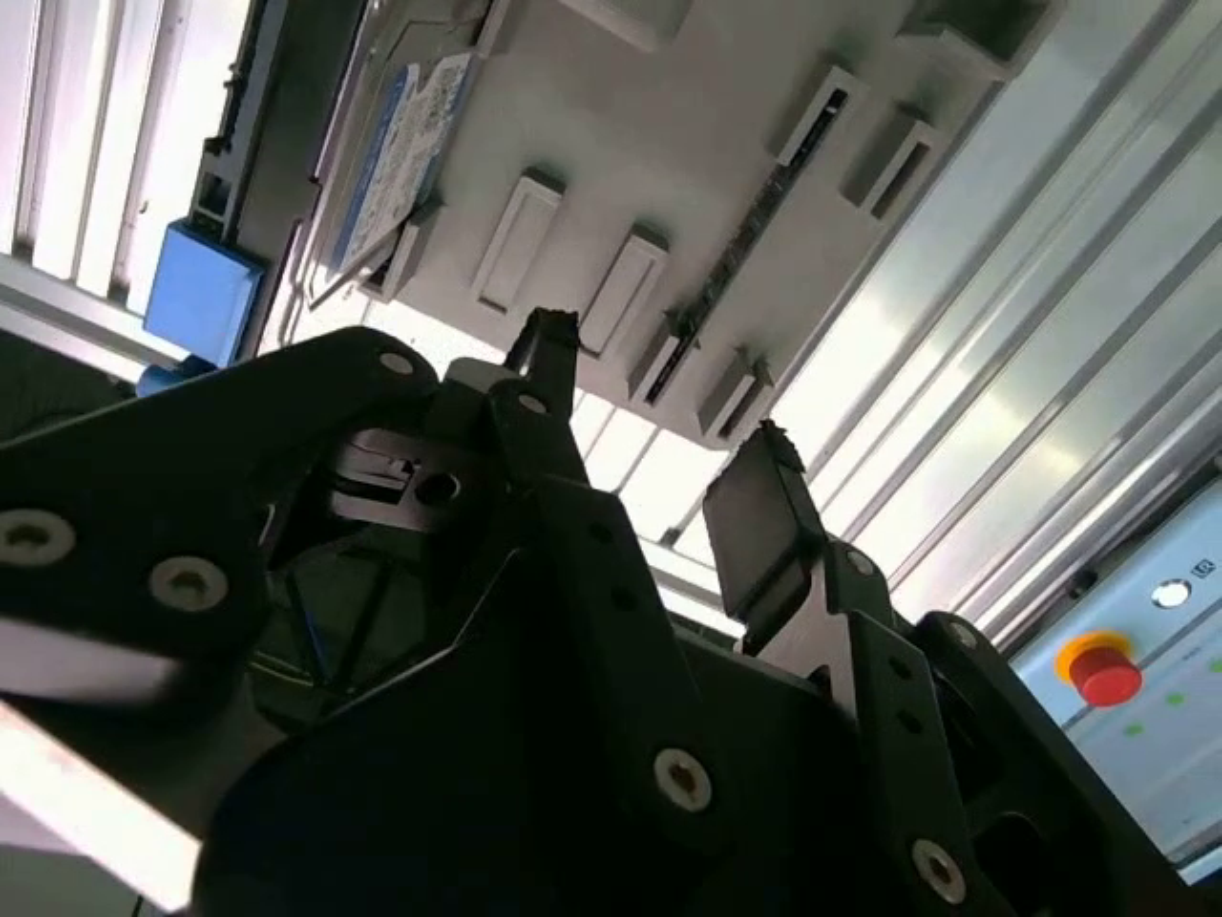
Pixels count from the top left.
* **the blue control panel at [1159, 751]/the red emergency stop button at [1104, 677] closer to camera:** The red emergency stop button
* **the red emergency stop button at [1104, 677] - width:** 31mm
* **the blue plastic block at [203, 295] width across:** 21mm
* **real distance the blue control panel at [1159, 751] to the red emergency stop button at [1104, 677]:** 106mm
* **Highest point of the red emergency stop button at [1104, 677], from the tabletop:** 56mm
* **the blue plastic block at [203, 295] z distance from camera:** 163mm
